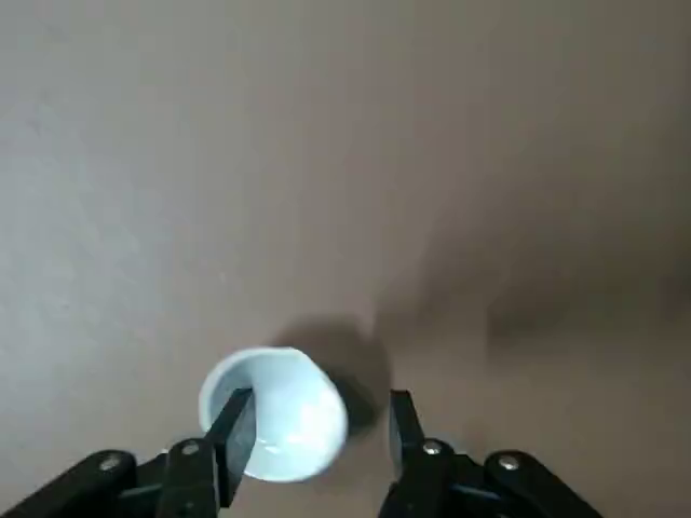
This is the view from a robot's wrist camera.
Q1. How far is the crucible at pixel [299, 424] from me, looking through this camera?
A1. 7.9 in

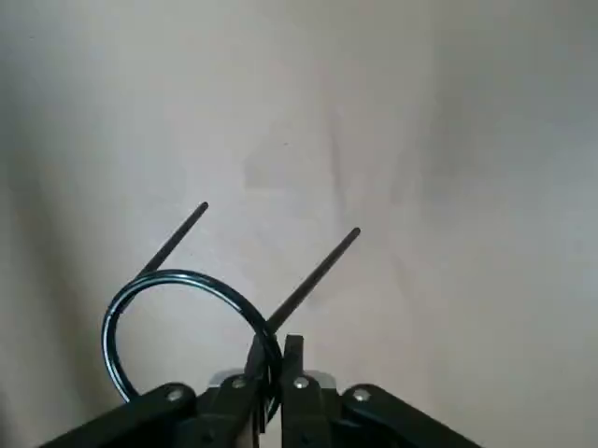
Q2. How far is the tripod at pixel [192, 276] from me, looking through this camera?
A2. 5.3 in

